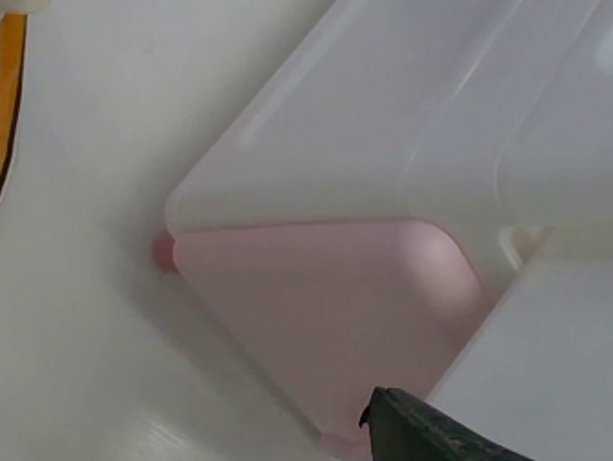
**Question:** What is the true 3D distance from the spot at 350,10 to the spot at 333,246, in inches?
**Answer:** 8.7 in

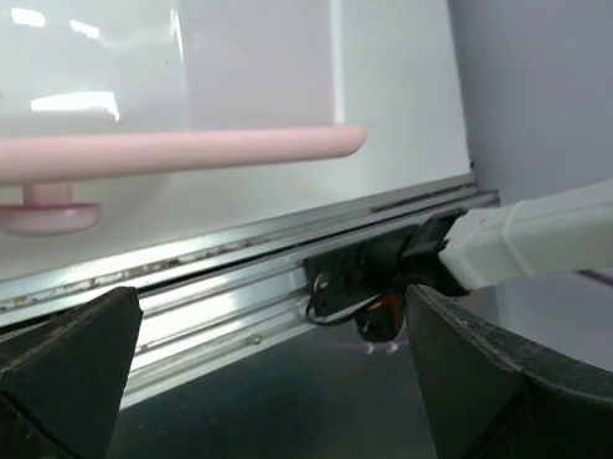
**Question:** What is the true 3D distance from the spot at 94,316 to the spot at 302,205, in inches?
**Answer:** 16.9 in

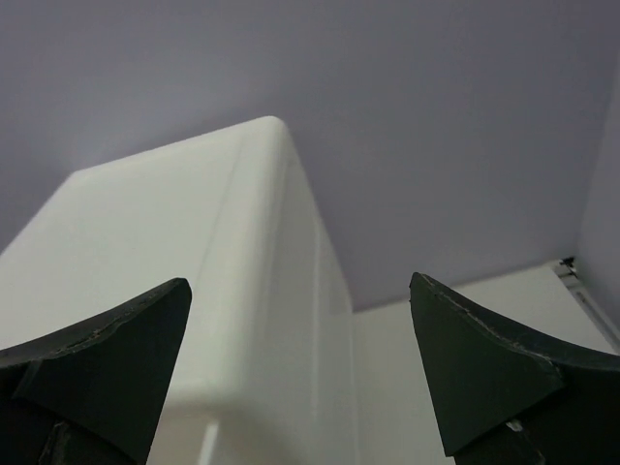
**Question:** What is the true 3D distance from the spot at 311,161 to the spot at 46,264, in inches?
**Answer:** 13.7 in

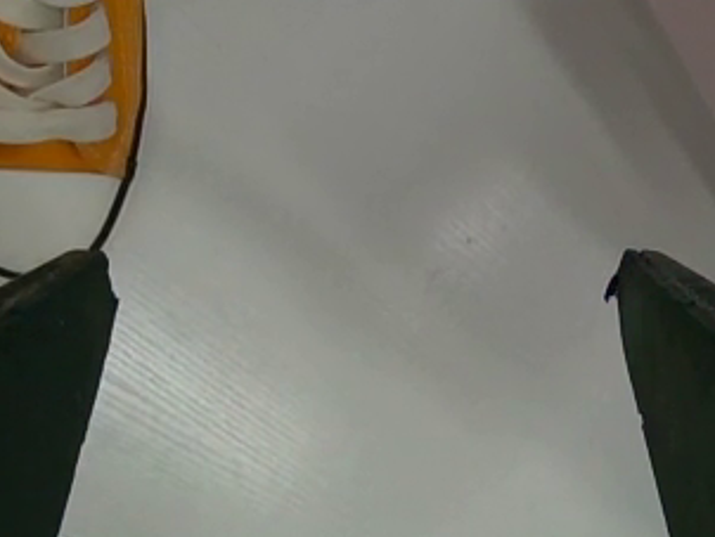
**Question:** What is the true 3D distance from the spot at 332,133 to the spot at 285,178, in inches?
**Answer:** 1.1 in

